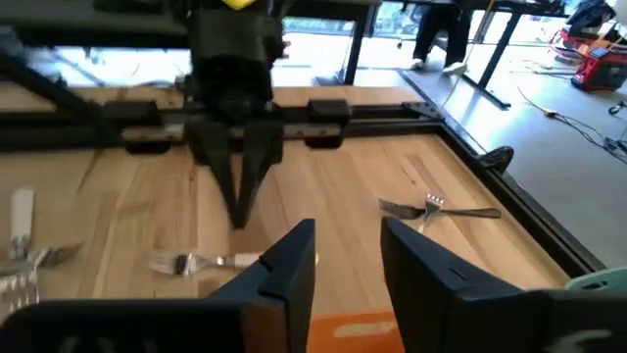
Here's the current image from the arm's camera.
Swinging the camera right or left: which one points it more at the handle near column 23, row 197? left
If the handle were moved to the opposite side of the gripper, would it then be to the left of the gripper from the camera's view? no
